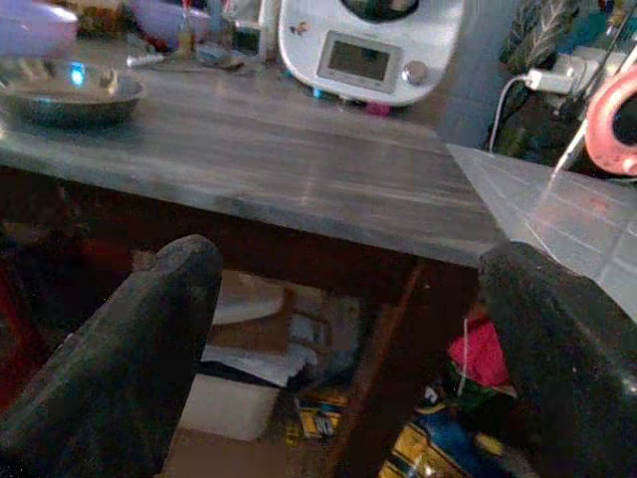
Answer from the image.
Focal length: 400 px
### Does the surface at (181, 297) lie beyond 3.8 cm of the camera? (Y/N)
Y

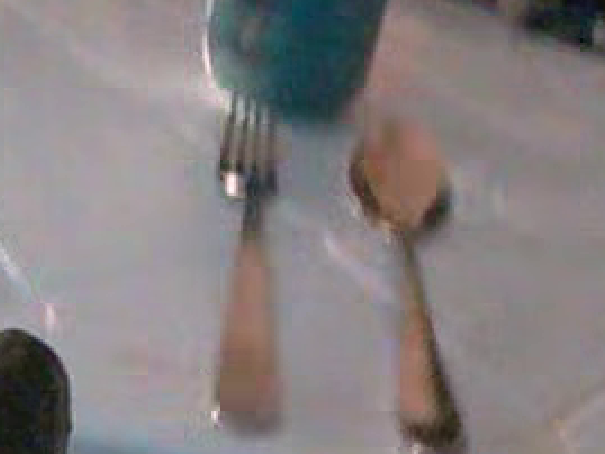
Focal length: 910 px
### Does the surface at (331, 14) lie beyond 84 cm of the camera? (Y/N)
N

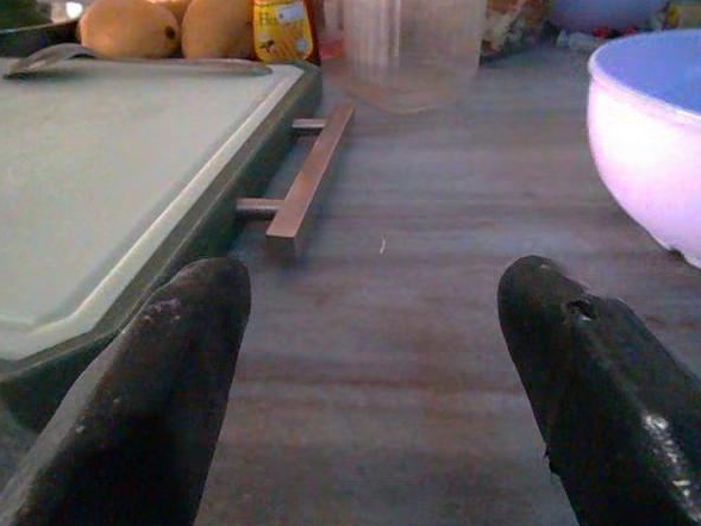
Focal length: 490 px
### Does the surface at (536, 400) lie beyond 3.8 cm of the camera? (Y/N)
Y

